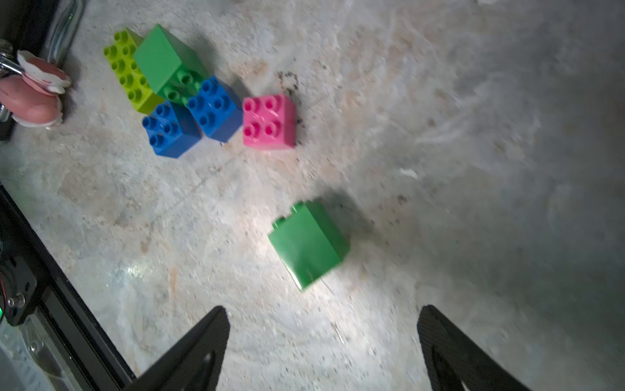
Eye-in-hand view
(1) If the pink brick at <268, 111> were pushed straight away from the blue brick at <170, 125>, which way would it move from the camera's view, right or left?
A: right B: left
Solution: A
(2) Should a planner that only sees the right half of the picture be able to grasp the lime brick at <144, 99>?
A: no B: yes
Solution: A
(3) To make the lime brick at <144, 99>'s bounding box enclose the green brick at <311, 246> as well, do you extend it on the left or right side?
A: left B: right
Solution: B
(4) Which direction, left or right in the image, do you nudge the blue brick at <170, 125> to move it farther from the pink brick at <268, 111>?
A: right B: left
Solution: B
(5) If the image is revealed gradually from the bottom up, which of the green brick at <311, 246> or the blue brick at <170, 125> appears last?
A: the green brick B: the blue brick
Solution: B
